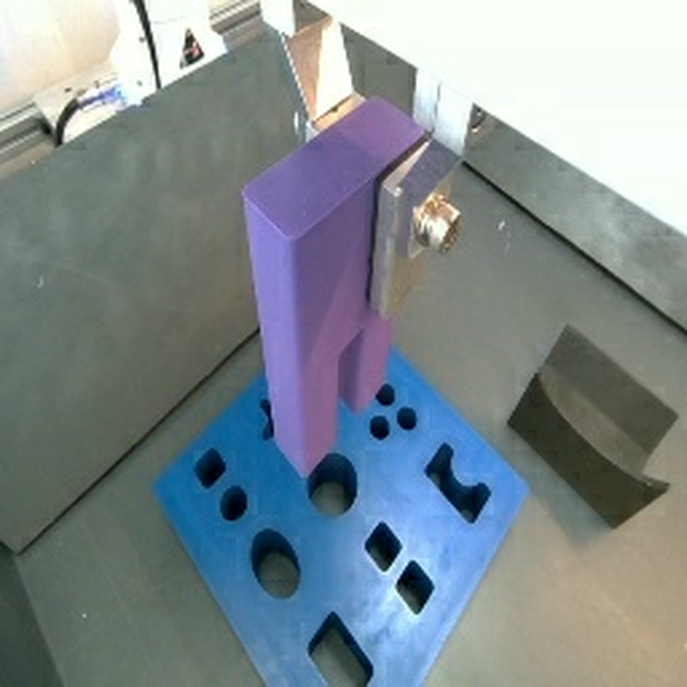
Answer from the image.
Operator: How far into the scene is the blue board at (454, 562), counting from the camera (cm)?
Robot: About 32.9 cm
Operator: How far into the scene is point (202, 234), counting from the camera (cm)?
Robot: About 39.3 cm
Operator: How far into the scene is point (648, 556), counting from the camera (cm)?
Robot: About 38.2 cm
